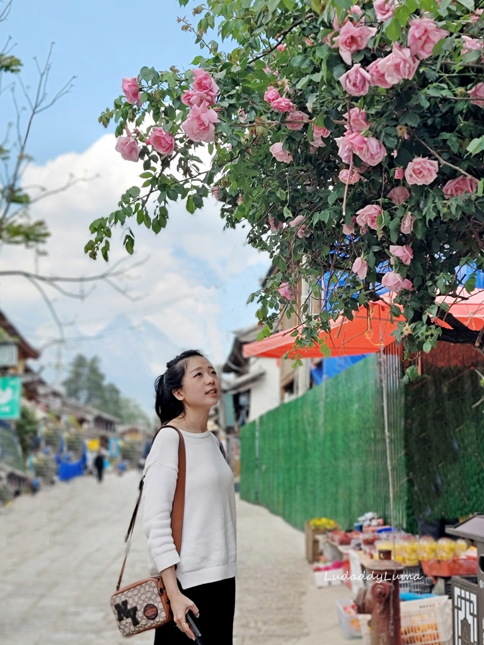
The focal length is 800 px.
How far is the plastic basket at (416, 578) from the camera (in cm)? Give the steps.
Opposite edges: (399, 581), (432, 581)
Actual size ≈ 26.7 cm
Size in the image = 432 − 399 = 33 px
Distance = focal length × actual size / size in the image = 800 × 26.7 / 33 = 647.3 cm
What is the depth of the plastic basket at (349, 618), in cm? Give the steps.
Opposite edges: (344, 599), (353, 638)
Actual size ≈ 32.2 cm
Size in the image = √((353 − 344)² + (638 − 599)²) = 40 px
Distance = focal length × actual size / size in the image = 800 × 32.2 / 40 = 644.0 cm
